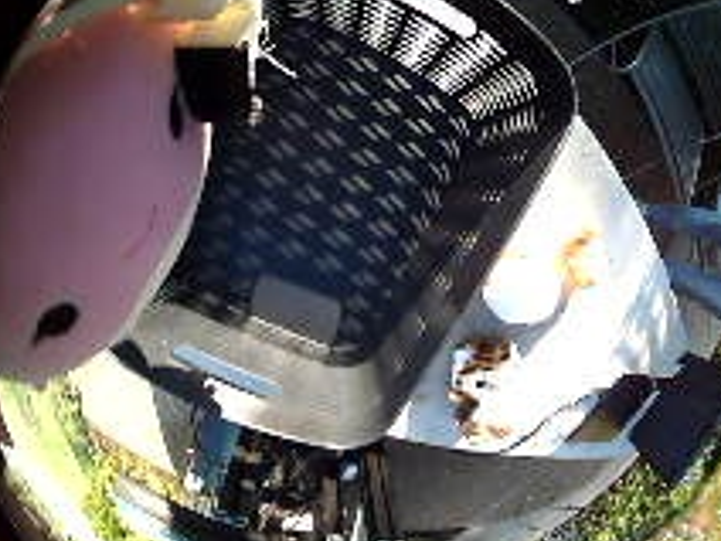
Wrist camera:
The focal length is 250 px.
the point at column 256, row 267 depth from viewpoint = 28.4 cm
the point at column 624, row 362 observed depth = 38.1 cm
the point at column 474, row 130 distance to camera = 24.0 cm
